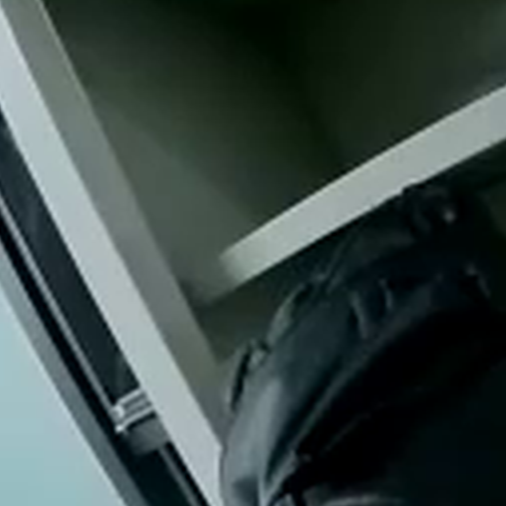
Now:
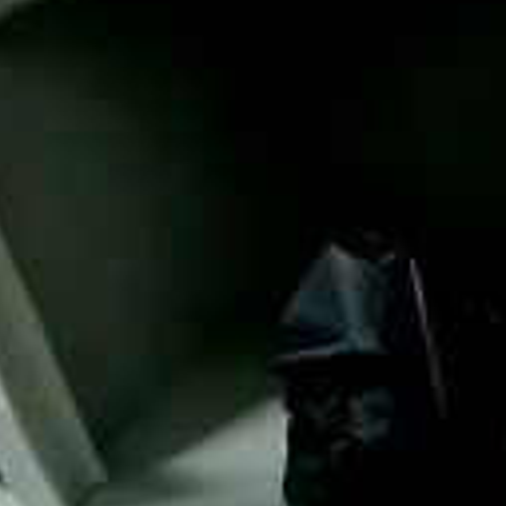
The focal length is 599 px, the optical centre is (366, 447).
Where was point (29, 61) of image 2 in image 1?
[230, 322]
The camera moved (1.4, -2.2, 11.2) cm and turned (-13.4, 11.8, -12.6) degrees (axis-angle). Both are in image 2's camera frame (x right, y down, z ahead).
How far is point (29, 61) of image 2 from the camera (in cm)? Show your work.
Match in image 1: (230, 322)
Lens distortion: too large to triangulate
Estimated depth ≈ 21.6 cm
